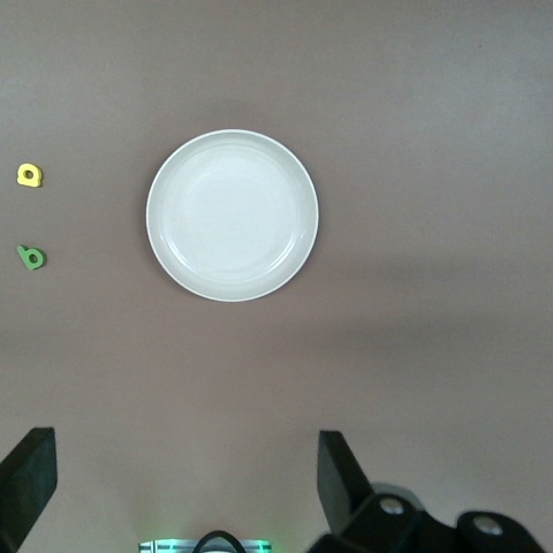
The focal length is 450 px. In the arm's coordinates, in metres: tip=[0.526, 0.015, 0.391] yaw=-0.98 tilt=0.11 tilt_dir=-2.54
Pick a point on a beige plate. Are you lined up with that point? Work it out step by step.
Beige plate: at (230, 214)
Going straight down, the gripper lands at: (208, 254)
Gap right in the image: about 0.028 m
Gap up in the image: about 0.047 m
Image right, in the arm's axes = (cos(yaw), sin(yaw)) = (cos(-0.98), sin(-0.98)) = (0.557, -0.830)
Image up, in the arm's axes = (-sin(yaw), cos(yaw)) = (0.830, 0.557)
Move = gap right * image right + gap up * image up = 0.028 * (0.557, -0.830) + 0.047 * (0.830, 0.557) = (0.055, 0.003) m
Goal = tip + move = (0.526, 0.015) + (0.055, 0.003) = (0.581, 0.018) m
Length of the move = sqrt(0.055^2 + 0.003^2) = 0.055 m
Lined up (within 0.02 m)? 0.055 >= 0.02, so no
